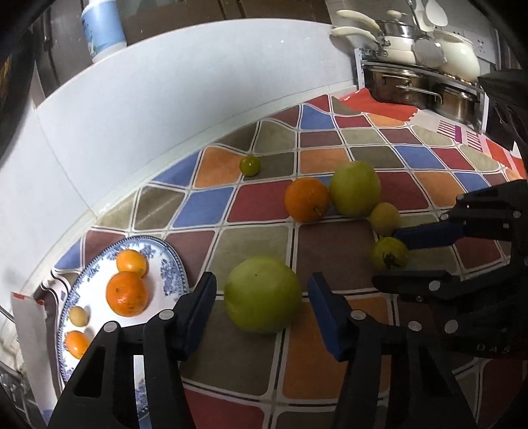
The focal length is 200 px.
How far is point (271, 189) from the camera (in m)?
0.23
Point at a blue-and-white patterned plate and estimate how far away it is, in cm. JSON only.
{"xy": [165, 264], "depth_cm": 17.4}
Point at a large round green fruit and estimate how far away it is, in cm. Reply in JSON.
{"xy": [262, 299], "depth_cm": 10.5}
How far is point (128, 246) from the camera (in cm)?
20.9
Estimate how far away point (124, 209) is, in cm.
23.5
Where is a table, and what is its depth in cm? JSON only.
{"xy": [257, 211], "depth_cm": 21.2}
